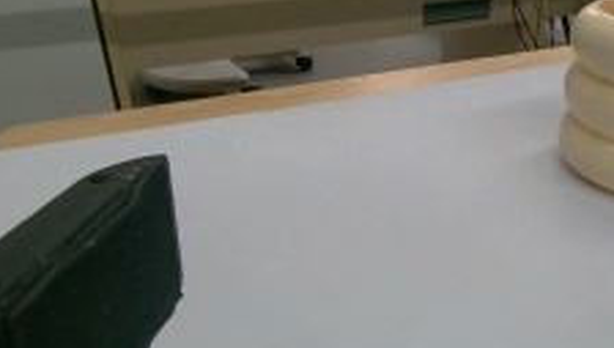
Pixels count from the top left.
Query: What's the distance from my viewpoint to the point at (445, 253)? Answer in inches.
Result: 11.5 inches
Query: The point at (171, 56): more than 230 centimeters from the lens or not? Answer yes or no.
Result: no
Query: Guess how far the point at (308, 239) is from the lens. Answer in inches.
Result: 12.4 inches
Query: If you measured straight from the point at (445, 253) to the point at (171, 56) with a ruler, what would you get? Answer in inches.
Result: 51.4 inches
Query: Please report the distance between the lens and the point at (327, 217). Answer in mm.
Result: 330 millimeters
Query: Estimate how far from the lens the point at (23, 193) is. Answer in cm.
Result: 37.9 centimeters
